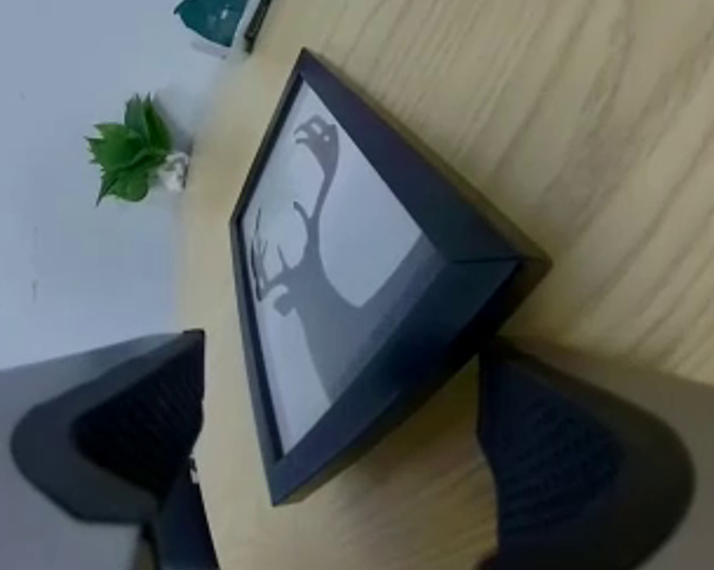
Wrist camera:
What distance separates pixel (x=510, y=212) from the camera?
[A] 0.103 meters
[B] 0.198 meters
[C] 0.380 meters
[A] 0.103 meters
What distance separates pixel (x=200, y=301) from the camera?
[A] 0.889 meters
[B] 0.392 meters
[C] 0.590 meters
[B] 0.392 meters
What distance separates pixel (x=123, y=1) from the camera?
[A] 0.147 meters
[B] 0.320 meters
[B] 0.320 meters
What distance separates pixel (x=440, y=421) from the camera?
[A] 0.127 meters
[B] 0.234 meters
[A] 0.127 meters
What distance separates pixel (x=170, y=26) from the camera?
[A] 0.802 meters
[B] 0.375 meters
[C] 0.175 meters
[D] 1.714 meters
[B] 0.375 meters
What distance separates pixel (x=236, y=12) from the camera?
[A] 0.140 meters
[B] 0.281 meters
[B] 0.281 meters
